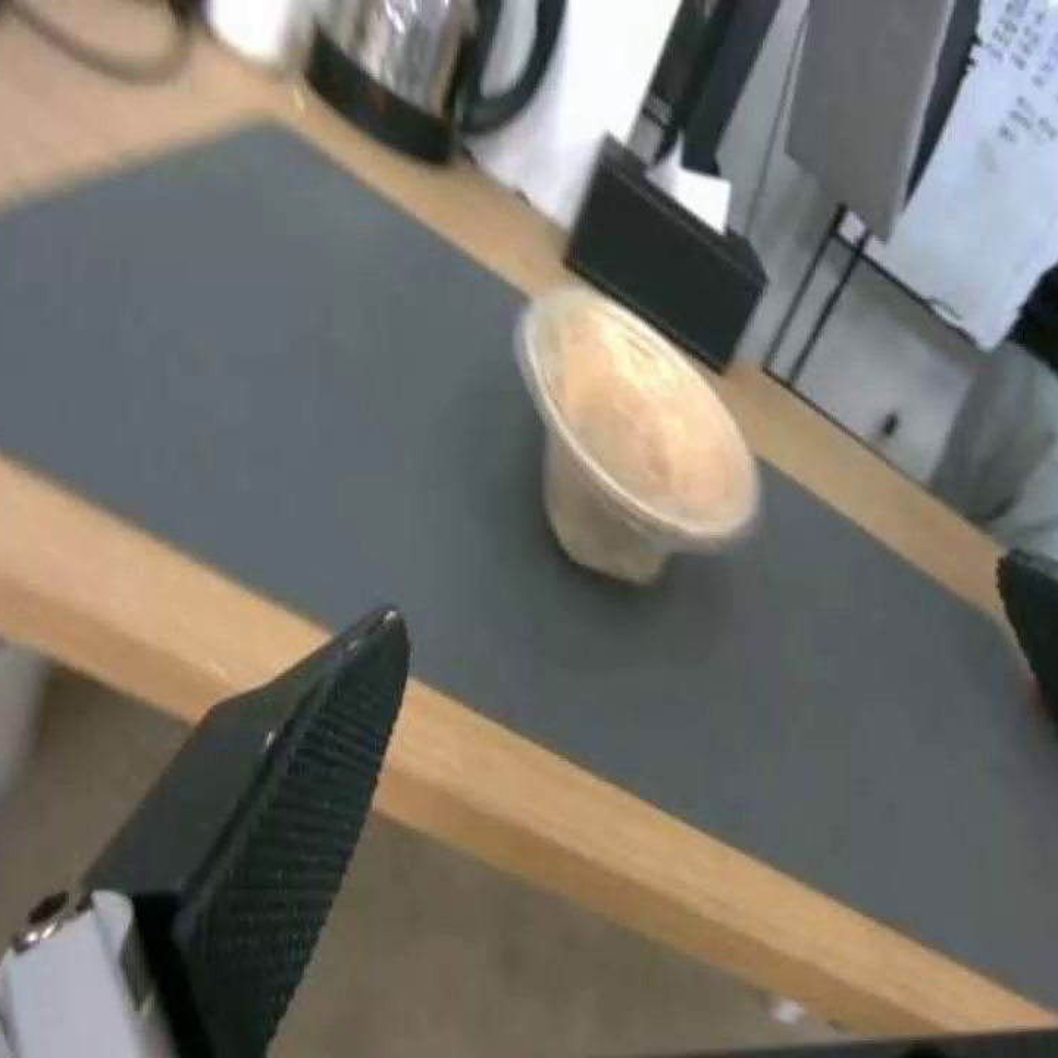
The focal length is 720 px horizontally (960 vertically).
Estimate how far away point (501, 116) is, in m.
0.738
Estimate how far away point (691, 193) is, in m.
0.780
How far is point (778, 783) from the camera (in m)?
0.358
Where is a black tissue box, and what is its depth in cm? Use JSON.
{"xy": [695, 281], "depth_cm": 74.9}
